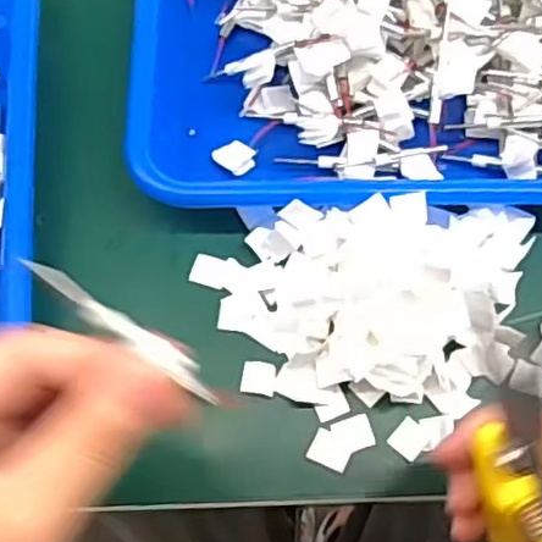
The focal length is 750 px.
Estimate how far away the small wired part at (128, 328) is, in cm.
20.4
